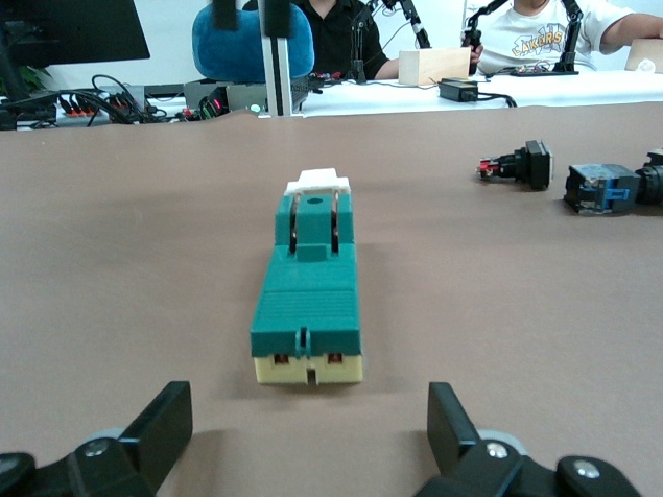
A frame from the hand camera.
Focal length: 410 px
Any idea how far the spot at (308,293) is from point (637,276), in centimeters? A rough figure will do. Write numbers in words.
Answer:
nineteen centimetres
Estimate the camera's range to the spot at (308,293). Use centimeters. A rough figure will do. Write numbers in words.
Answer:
seventeen centimetres
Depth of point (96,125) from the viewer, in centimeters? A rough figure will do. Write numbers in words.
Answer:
seventy-five centimetres
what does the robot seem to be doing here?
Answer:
reaching for an electrical part
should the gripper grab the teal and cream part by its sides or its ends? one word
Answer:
sides
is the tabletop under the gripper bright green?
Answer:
no, it's brown
